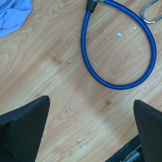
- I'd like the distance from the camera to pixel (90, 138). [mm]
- approx. 381 mm
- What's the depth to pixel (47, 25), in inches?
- approx. 14.4 in
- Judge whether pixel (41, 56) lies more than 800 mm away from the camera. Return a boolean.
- false
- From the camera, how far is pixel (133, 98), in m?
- approx. 0.363 m
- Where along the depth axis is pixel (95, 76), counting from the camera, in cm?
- approx. 35.6 cm
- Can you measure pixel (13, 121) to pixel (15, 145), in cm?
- approx. 1.6 cm
